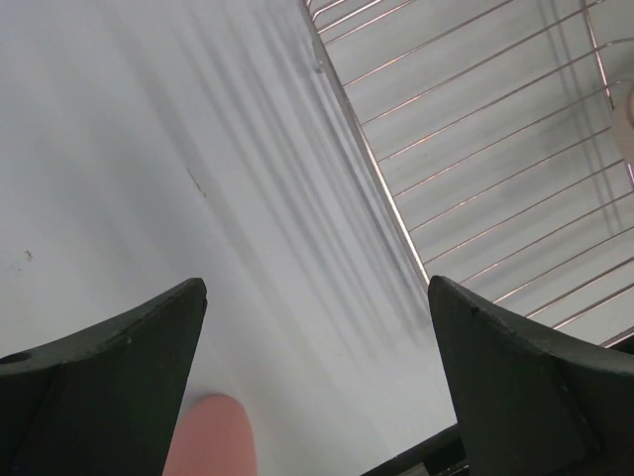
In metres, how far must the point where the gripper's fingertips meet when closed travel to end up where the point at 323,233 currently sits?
0.170

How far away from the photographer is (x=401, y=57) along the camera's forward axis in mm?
295

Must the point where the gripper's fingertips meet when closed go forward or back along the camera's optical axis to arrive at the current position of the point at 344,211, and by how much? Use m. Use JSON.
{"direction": "forward", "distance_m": 0.166}

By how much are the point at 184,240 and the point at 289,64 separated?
0.512 feet

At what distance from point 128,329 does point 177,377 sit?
0.116ft

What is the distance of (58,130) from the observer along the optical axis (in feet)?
0.907

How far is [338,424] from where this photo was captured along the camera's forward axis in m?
0.358

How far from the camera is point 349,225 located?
31.9 cm

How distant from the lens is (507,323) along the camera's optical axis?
0.095 meters

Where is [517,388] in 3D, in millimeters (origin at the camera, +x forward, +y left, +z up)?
(83, -43, -32)

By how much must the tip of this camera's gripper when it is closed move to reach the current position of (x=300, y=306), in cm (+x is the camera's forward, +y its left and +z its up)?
(17.9, 1.5, -3.8)

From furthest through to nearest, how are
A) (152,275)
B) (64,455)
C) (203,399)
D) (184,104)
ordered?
(203,399) → (152,275) → (184,104) → (64,455)

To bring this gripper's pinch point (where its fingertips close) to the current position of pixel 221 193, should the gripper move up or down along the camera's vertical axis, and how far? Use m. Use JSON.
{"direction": "up", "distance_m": 0.054}

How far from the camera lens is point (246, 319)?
324 mm

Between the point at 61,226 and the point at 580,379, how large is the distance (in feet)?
1.086

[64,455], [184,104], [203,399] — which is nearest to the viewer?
[64,455]

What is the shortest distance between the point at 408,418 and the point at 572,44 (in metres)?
0.355

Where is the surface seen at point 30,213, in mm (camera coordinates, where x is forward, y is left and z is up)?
(285, 216, 20)

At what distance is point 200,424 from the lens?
0.948 feet

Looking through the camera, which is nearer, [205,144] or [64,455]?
[64,455]

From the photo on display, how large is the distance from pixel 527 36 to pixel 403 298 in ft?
0.773

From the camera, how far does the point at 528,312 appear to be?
0.359m

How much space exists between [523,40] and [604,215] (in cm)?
17.2

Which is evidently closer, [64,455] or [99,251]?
[64,455]

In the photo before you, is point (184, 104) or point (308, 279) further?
point (308, 279)

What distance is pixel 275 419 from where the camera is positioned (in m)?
0.348

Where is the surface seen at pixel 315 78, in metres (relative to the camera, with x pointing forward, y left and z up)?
(0.291, 0.004, 0.122)
